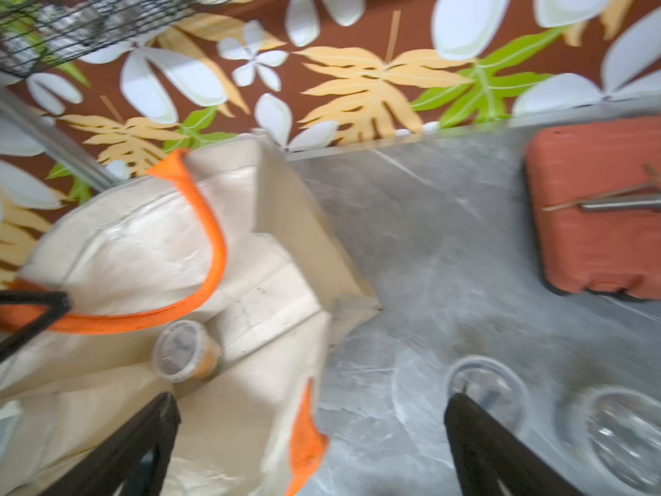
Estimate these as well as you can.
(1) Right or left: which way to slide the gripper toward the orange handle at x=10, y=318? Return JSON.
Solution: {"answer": "left"}
